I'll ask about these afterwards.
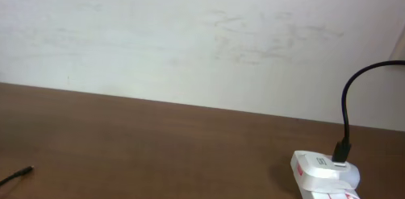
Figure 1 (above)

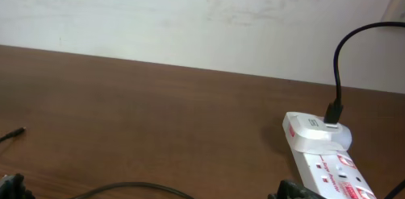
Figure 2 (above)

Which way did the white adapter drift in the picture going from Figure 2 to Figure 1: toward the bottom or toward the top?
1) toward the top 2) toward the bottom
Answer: 2) toward the bottom
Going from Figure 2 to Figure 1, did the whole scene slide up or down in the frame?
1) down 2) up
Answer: 1) down
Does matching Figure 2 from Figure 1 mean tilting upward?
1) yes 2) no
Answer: 2) no
